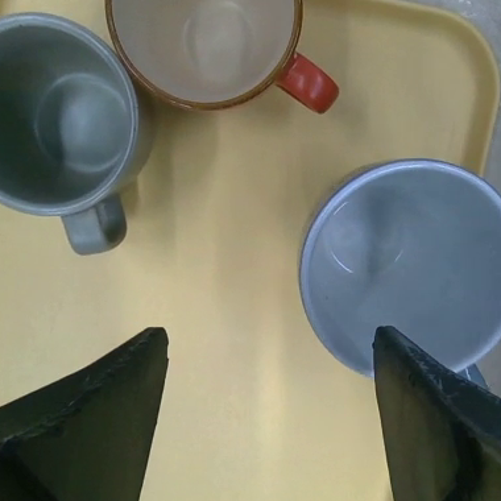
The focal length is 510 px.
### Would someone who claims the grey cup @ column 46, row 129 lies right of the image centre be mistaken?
yes

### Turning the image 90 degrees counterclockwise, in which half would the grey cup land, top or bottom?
bottom

